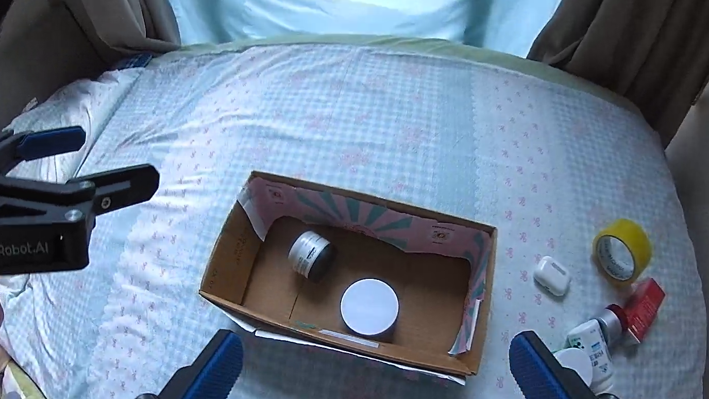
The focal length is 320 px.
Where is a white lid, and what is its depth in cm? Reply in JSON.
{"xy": [369, 306], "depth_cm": 37.3}
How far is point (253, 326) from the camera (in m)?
0.320
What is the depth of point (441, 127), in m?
0.530
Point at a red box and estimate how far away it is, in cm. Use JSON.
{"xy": [641, 309], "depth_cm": 34.2}
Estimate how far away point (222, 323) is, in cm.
40.8
